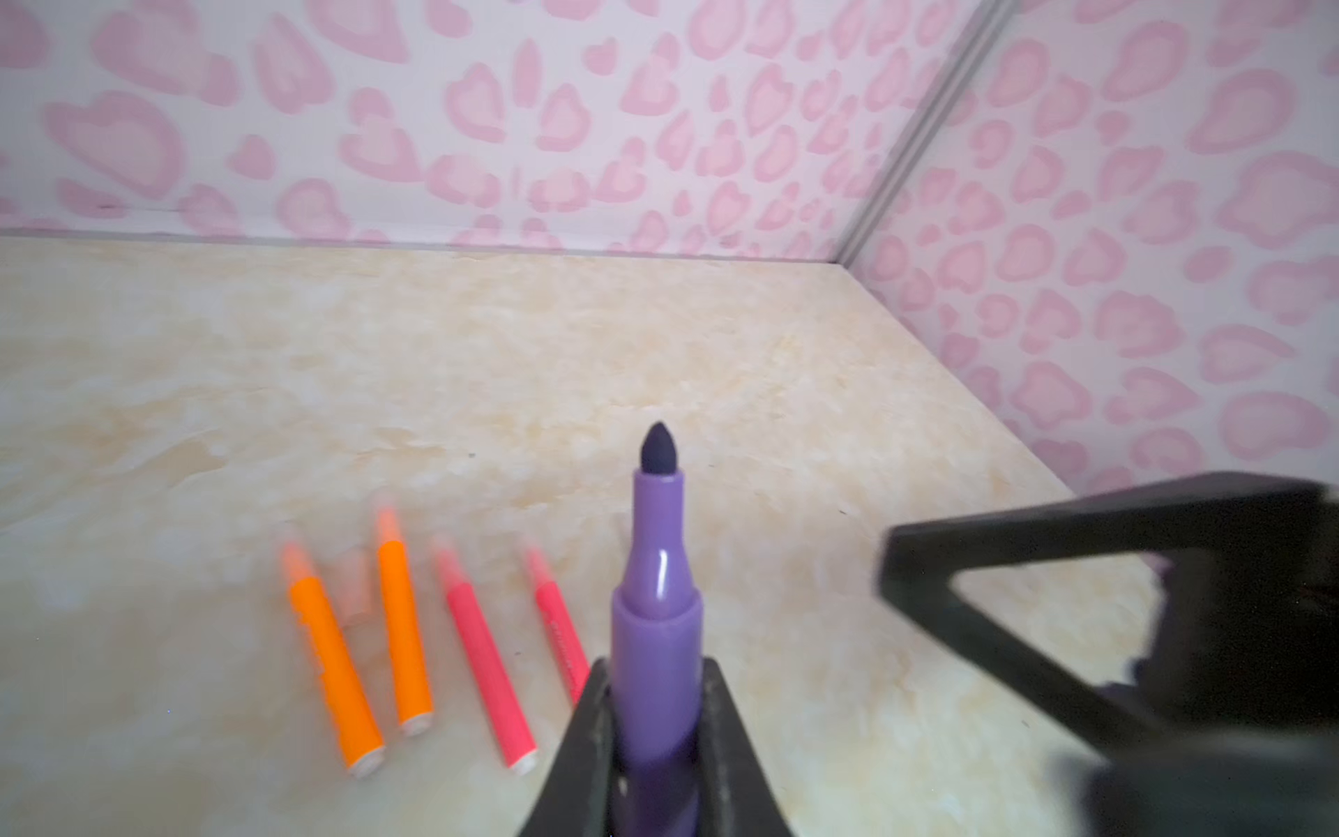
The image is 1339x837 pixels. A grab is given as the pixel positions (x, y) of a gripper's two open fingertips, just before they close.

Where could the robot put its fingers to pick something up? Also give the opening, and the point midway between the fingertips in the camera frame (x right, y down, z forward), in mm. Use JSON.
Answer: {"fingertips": [[366, 627], [432, 603]], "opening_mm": 34, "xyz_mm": [-142, 104, 264]}

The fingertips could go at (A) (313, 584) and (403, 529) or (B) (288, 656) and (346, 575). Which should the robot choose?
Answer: B

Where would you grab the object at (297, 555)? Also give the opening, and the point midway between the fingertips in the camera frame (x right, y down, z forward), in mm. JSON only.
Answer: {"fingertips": [[292, 670], [368, 629]], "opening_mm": 35, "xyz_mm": [-167, 113, 245]}

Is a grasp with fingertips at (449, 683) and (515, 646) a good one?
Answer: Yes

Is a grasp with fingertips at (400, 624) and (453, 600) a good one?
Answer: No

